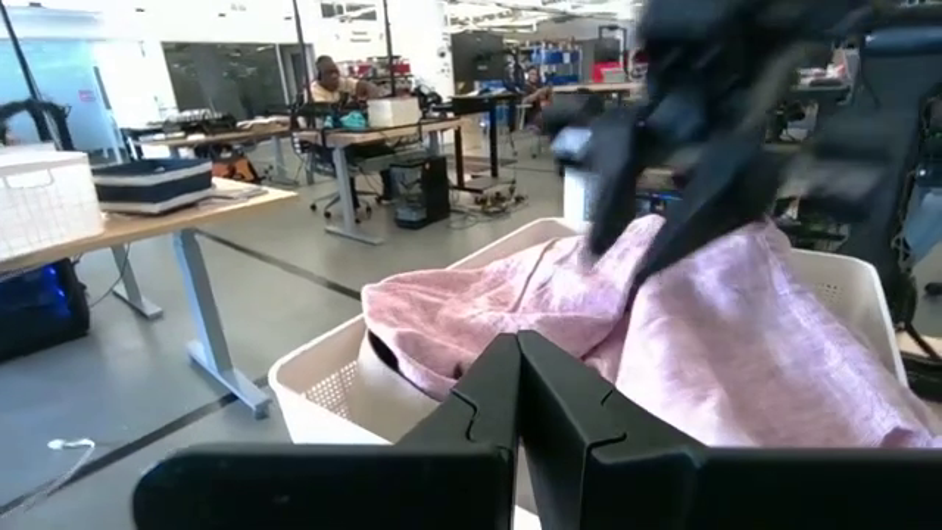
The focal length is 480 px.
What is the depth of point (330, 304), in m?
2.648
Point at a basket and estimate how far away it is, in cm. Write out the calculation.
Pixel: (50, 214)
Edges: (51, 152), (51, 246)
Size in pixels = 246 − 152 = 94 px
Physical size ≈ 23.5 cm
Distance = focal length × physical size / size in pixels = 480 × 23.5 / 94 = 120.0 cm
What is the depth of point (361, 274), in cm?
302.8
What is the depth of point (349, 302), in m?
2.659
